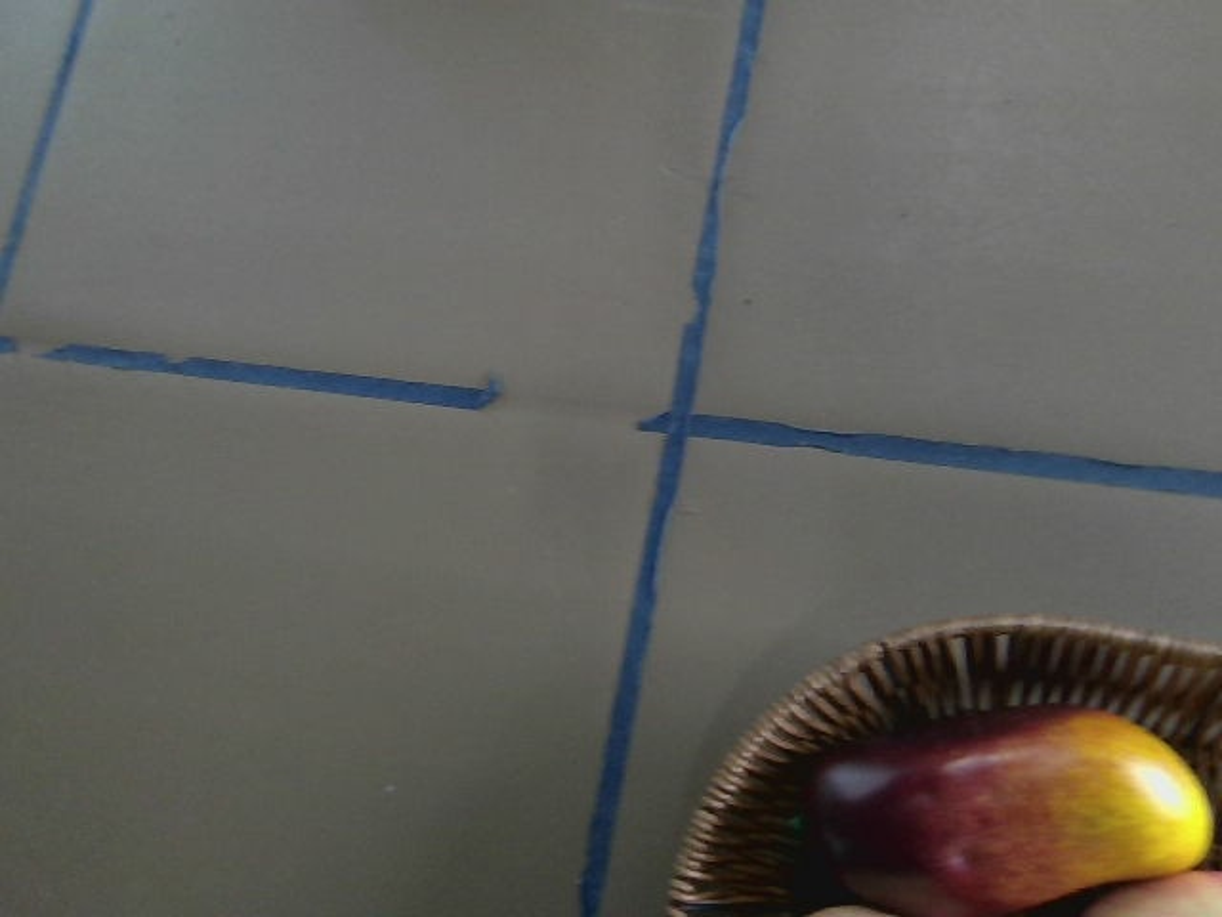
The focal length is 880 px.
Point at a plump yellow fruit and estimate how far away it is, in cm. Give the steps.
Location: (995, 812)
Edges: (827, 853), (1187, 765)
Size in the image = sqrt((1187 - 827)**2 + (853 - 765)**2) = 371 px
Actual size ~ 11.6 cm
Distance from the camera = focal length * actual size / size in the image = 880 * 11.6 / 371 = 27.5 cm
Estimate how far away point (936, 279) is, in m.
0.370
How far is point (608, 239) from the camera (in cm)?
41.0
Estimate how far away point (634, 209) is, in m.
0.410
